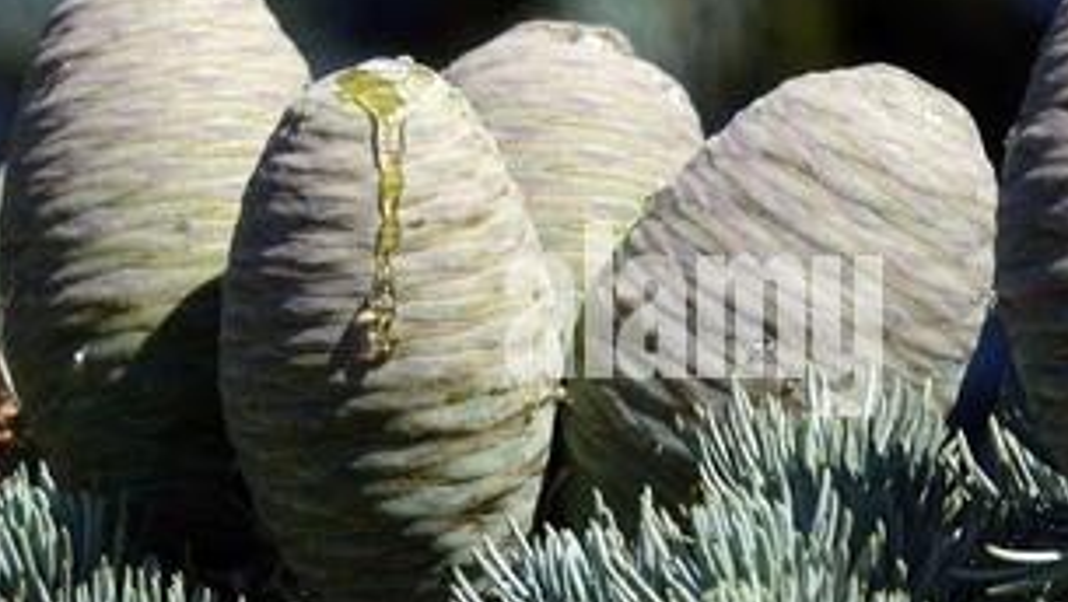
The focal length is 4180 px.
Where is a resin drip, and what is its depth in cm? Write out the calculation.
Pixel: (386, 197)
Opposite edges: (376, 71), (383, 358)
Size in pixels = sqrt((383 - 376)^2 + (358 - 71)^2) = 287 px
True size: about 3.9 cm
Distance from the camera = focal length * true size / size in pixels = 4180 * 3.9 / 287 = 56.8 cm
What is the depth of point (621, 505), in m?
0.584
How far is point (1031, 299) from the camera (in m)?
0.536
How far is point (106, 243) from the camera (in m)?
0.604
